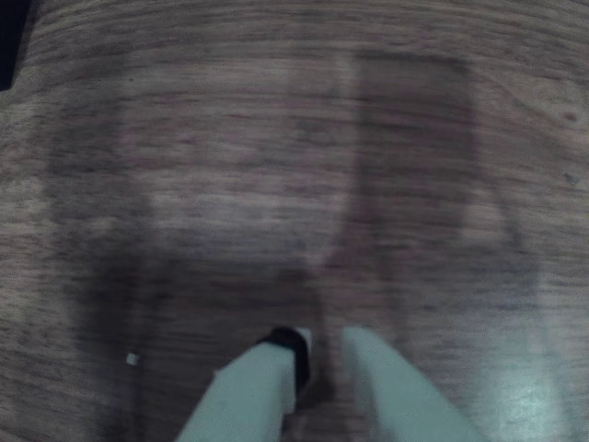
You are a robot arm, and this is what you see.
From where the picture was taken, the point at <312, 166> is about 82 millimetres away.
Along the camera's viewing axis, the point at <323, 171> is 82 millimetres out.
